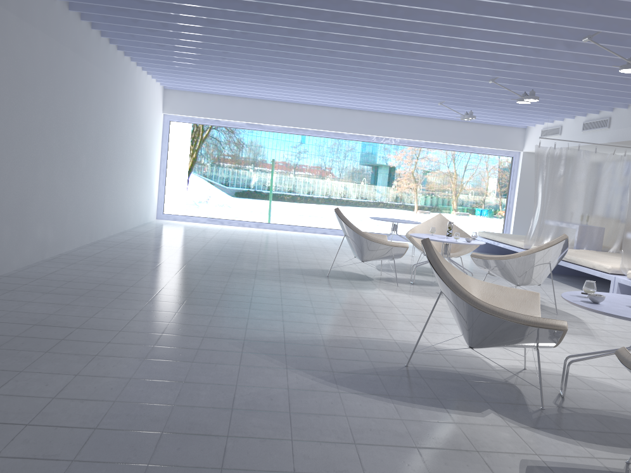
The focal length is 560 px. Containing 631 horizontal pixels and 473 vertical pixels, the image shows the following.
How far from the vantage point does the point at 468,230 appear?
13.0 meters

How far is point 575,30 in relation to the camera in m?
4.89

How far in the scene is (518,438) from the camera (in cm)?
243

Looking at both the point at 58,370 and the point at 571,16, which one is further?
the point at 571,16

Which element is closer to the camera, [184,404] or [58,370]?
[184,404]

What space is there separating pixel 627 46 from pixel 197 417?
15.8 ft

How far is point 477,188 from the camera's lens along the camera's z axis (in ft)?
42.3

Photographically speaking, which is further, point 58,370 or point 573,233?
point 573,233

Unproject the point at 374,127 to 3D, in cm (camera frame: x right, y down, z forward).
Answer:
(113, -210, 1080)

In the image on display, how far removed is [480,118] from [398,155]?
248 cm

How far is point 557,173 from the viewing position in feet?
27.1

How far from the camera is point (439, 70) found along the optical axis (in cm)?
692

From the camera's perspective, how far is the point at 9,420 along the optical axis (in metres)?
2.13

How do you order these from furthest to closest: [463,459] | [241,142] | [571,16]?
[241,142], [571,16], [463,459]

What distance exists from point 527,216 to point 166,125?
23.9 ft

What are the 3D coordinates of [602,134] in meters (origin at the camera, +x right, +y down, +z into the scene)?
(4.31, -1.53, 8.42)

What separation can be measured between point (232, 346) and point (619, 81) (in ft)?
18.2

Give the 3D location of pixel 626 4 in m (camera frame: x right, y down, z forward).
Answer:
(2.32, -1.73, 4.19)

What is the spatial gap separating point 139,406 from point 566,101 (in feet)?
24.1

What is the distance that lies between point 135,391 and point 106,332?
0.94 metres

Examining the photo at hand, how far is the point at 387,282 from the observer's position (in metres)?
6.11

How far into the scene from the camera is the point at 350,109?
35.2 ft

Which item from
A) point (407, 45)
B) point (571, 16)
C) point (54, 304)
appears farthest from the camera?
point (407, 45)
